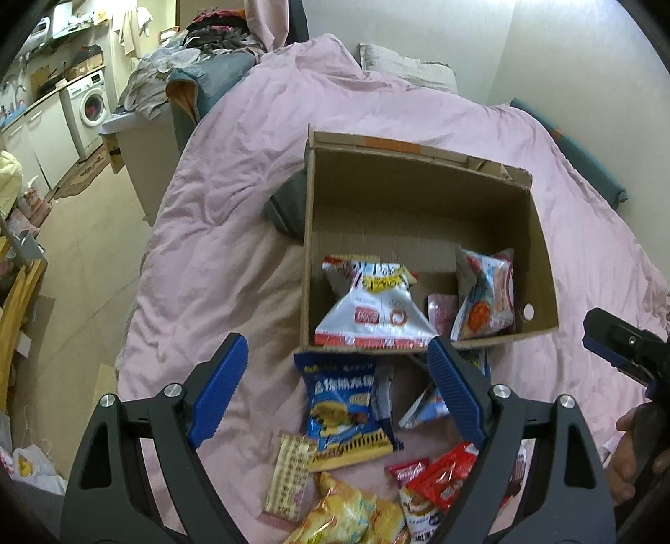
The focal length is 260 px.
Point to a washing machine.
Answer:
[90, 103]

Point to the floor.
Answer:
(84, 260)

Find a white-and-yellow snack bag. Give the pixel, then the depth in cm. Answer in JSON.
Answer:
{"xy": [373, 306], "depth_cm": 20.6}

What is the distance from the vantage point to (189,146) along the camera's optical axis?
0.34 m

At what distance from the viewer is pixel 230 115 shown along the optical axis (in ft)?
1.24

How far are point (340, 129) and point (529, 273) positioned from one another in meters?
0.49

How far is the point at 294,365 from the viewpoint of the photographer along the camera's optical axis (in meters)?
0.24

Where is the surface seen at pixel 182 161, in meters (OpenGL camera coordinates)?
(-0.249, 0.174, -0.338)

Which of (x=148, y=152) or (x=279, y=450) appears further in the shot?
(x=148, y=152)

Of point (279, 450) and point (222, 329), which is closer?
point (279, 450)

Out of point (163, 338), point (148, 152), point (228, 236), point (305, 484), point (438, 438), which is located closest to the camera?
point (305, 484)

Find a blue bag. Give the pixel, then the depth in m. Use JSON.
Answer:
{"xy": [344, 410], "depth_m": 0.192}

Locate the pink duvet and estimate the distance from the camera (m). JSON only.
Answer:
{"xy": [235, 176], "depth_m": 0.383}

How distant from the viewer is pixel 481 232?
0.34 m

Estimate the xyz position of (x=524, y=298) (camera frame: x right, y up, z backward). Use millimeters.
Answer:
(244, -39, -270)

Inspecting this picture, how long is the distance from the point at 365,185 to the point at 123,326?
94.5 cm

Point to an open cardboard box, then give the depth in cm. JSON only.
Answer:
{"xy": [419, 201], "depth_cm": 30.8}

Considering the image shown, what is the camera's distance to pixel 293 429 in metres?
0.20

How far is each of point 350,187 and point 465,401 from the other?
0.842 feet

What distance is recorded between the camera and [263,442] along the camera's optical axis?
0.19 meters

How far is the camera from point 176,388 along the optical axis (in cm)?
6.8

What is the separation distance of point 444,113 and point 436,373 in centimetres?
97.4

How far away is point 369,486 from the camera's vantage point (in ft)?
0.56
